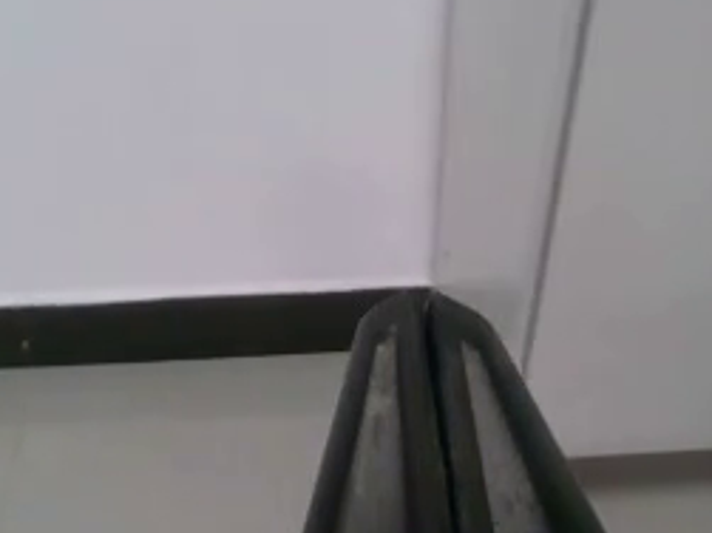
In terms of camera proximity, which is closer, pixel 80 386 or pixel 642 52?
pixel 642 52

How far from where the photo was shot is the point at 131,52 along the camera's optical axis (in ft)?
2.461

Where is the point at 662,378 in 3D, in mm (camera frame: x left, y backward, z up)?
(-207, -629, -77)

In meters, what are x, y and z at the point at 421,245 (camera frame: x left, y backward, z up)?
(-0.059, -0.881, 0.019)

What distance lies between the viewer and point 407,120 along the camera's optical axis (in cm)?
80.8

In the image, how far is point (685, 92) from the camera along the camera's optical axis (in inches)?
19.54

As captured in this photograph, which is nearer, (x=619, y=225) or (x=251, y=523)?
(x=619, y=225)

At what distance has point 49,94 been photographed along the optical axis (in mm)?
761

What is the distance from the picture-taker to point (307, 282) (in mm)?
889

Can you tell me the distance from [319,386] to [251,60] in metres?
0.315

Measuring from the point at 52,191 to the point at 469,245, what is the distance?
1.195ft

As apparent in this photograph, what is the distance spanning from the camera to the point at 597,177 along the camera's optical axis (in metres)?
0.521

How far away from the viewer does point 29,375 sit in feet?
2.937

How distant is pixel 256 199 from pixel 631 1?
0.440 metres

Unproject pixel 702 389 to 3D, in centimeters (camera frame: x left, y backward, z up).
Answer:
(-23.9, -63.9, -8.6)

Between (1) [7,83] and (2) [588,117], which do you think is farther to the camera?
(1) [7,83]

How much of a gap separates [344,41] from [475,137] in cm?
14.9

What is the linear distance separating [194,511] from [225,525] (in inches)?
1.26

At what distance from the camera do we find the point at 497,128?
2.038 ft

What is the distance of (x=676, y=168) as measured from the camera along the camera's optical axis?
1.718 feet

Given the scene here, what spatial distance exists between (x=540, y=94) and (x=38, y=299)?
542 millimetres
